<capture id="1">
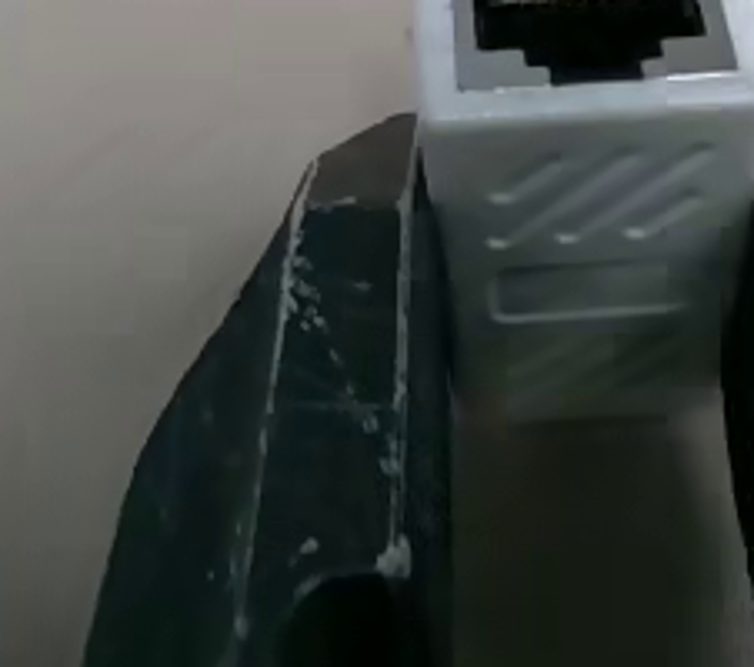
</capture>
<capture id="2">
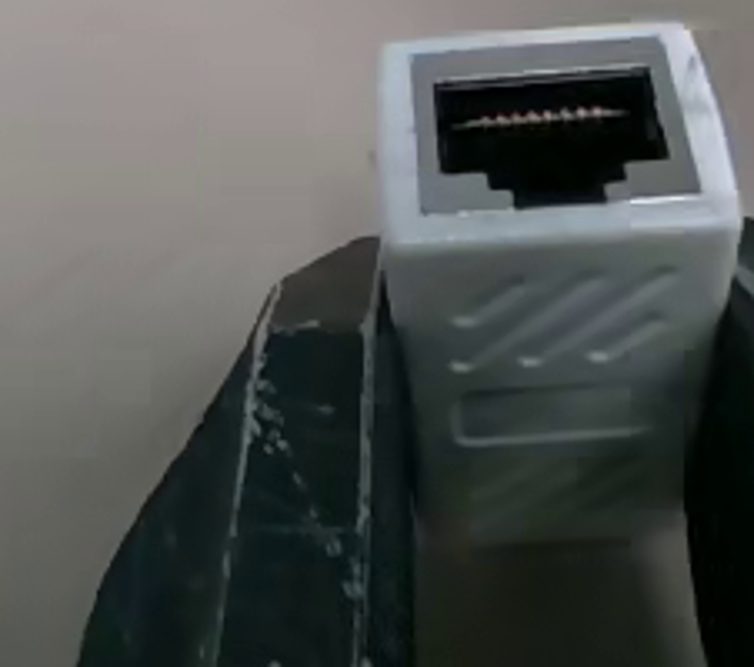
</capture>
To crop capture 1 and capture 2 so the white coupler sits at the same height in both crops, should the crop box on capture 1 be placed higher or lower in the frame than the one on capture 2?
higher
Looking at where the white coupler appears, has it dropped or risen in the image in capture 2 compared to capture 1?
dropped
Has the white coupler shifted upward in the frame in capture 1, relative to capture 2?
yes
